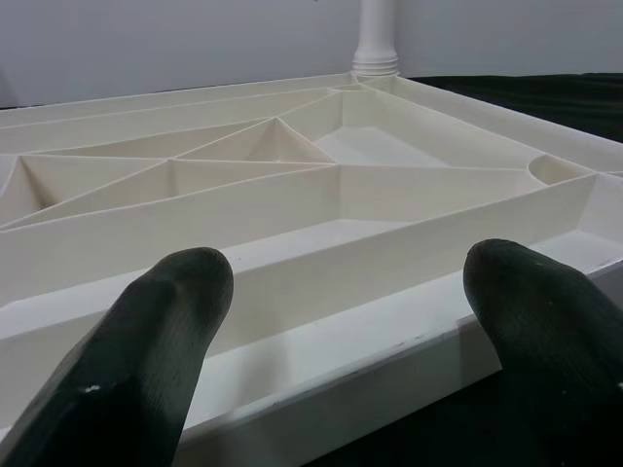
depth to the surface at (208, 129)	263 mm
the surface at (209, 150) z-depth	234 mm
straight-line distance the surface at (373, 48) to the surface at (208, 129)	267 mm
